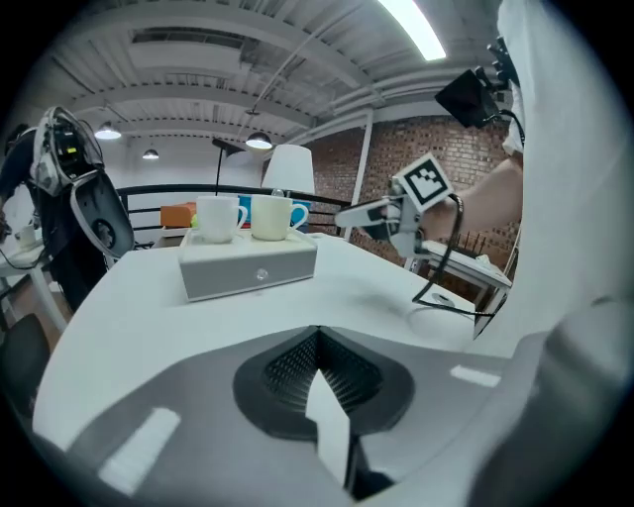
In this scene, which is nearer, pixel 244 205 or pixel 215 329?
pixel 215 329

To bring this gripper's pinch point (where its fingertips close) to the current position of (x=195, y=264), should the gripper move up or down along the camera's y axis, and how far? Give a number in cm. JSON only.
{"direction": "up", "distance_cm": 3.6}

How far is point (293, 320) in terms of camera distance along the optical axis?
20.4 centimetres

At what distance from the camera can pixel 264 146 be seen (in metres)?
2.573

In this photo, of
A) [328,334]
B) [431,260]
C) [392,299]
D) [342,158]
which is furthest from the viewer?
[342,158]

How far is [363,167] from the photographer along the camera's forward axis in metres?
2.077

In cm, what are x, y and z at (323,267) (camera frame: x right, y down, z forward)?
(1.8, 3.9, 38.3)

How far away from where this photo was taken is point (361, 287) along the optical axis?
0.318m

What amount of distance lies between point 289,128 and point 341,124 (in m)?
2.083

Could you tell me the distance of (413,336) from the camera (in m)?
0.196

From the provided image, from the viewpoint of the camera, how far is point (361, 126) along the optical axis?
6.896 ft

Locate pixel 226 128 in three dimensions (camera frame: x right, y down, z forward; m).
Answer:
(-2.746, -3.800, 3.364)

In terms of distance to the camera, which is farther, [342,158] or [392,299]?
[342,158]

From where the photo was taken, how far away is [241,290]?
23.2 centimetres

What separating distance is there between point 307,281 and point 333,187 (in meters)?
2.827

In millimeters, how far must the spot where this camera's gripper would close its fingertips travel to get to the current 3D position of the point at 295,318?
114

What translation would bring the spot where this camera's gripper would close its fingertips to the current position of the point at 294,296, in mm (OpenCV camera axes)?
(-46, 24, 146)

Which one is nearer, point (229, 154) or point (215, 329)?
point (215, 329)

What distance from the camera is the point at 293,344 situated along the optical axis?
77mm

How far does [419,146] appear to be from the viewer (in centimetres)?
144.8

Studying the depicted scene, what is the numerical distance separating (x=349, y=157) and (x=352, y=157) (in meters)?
0.070

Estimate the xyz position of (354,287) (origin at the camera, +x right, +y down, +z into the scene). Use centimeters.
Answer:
(8.2, 7.6, 31.5)

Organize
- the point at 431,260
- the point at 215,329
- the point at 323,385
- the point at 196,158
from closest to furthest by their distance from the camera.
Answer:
the point at 323,385 < the point at 215,329 < the point at 431,260 < the point at 196,158

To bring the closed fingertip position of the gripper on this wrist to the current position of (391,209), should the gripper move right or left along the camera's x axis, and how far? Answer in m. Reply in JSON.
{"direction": "right", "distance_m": 0.110}

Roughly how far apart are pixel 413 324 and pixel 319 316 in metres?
0.168

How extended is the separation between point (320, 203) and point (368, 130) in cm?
157.9

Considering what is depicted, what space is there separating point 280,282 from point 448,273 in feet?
6.303
